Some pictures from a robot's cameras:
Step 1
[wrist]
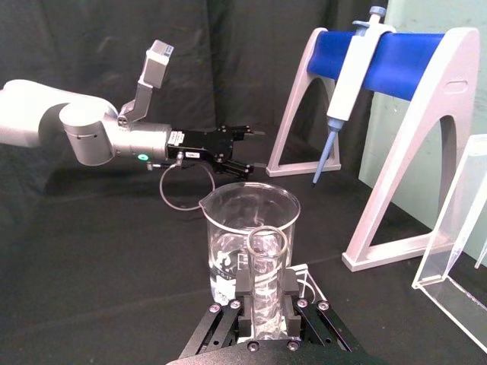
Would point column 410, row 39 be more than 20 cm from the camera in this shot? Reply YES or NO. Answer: YES
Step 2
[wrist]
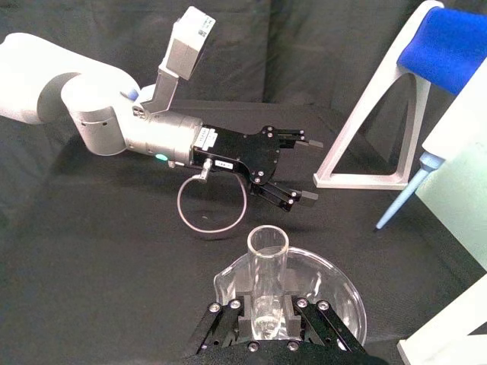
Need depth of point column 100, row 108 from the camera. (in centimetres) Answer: about 31.7 cm
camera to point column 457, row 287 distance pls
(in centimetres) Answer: about 36.3 cm
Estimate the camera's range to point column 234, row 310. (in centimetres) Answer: about 13.5 cm
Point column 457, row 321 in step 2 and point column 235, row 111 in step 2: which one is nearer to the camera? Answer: point column 457, row 321 in step 2
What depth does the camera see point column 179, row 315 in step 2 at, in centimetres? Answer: about 30.0 cm
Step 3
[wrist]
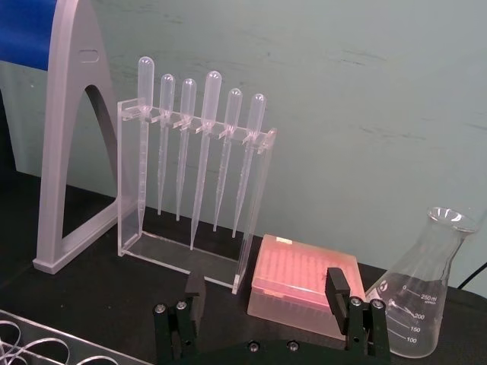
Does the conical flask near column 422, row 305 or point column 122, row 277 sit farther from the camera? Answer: point column 122, row 277
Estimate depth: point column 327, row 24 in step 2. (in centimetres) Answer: about 68.2 cm
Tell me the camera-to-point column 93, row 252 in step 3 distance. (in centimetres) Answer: about 36.6 cm
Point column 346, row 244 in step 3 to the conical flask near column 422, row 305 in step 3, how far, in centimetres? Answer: about 49.7 cm
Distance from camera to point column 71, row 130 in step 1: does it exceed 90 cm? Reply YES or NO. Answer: NO
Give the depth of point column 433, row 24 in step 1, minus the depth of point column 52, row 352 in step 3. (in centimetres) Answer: 46.3 cm
